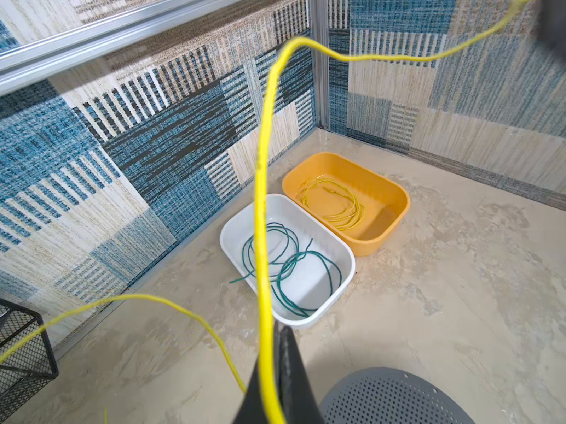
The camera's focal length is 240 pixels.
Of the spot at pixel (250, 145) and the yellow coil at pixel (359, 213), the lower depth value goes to the yellow coil at pixel (359, 213).
